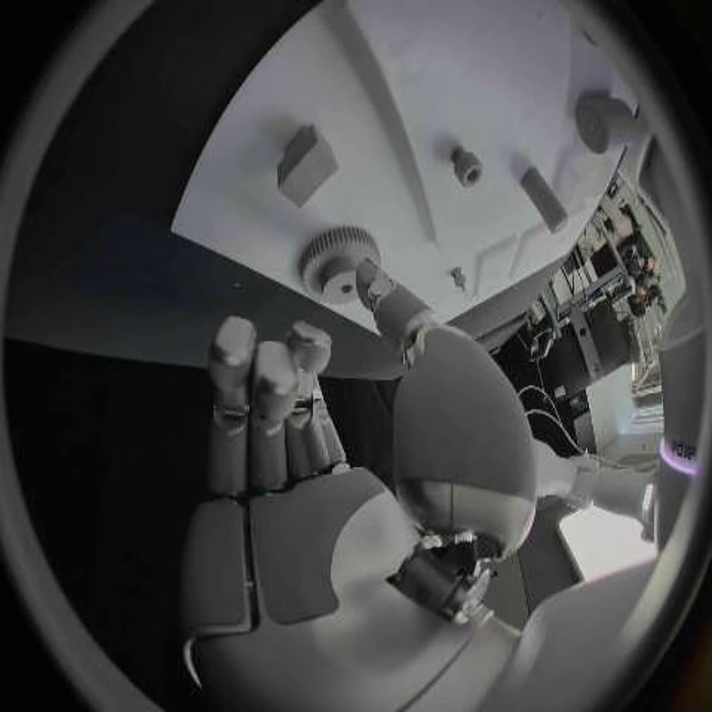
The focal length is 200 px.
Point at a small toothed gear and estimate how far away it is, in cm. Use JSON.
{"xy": [327, 266], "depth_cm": 12.8}
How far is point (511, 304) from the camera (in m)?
0.417
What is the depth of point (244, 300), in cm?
15.4
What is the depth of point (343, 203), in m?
0.106
